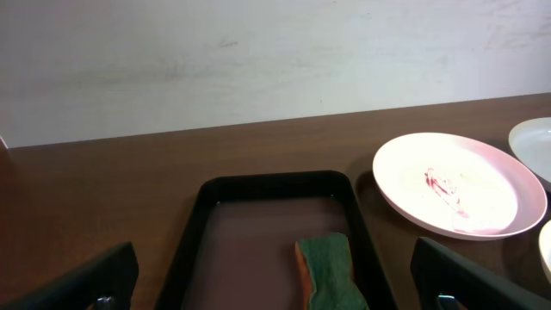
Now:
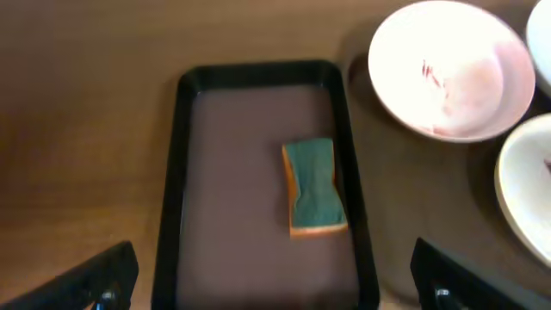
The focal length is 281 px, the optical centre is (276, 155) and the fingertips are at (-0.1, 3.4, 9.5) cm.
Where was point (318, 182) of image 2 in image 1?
[335, 274]
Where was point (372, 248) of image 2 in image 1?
out of view
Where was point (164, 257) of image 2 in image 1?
out of view
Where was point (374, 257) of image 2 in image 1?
out of view
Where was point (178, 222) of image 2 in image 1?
out of view
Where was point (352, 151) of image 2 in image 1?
[368, 242]
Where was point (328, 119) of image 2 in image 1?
[342, 224]
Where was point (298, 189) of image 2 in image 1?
[313, 284]
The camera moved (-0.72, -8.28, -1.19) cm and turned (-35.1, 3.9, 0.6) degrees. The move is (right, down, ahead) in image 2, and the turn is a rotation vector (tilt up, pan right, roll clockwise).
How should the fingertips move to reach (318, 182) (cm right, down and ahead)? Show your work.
Same point in image 1: (335, 274)
Lens distortion: small
Corrected for the turn = (335, 274) rotated by (35.1, -3.9, -0.6) degrees = (312, 94)
Disparity in y = 94 - 182 = -88 px
Pixels from centre = 94 - 155 = -61 px
Depth = (focal length × move down - pixels from centre × move ahead) / disparity = (281 × (-8.28) - (-61) × (-1.19)) / (-88) = (-2326.68 - 72.59) / (-88) = -2399.27 / (-88) = 27.3 cm
Right of the camera = (x - centre x) × depth / focal length = (318 - 276) × 27.3 / 281 = 4.1 cm
Down from the camera = (y - centre y) × depth / focal length = (182 - 155) × 27.3 / 281 = 2.6 cm
From the fingertips = (right, down, depth) - fingertips = (4.1, 2.6, 27.3) - (-0.1, 3.4, 9.5) = (4.2, -0.8, 17.8) cm
Would the fingertips close on that exact spot? no
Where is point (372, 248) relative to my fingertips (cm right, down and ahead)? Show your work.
Same point in image 1: out of view, so can't triangulate
Depth ≈ 25.2 cm
Right of the camera = (x - centre x) × depth / focal length = (372 - 276) × 25.2 / 281 = 8.6 cm
Down from the camera = (y - centre y) × depth / focal length = (248 - 155) × 25.2 / 281 = 8.3 cm
From the fingertips = (right, down, depth) - fingertips = (8.6, 8.3, 25.2) - (-0.1, 3.4, 9.5) = (8.7, 4.9, 15.7) cm
Would the fingertips close on that exact spot? no
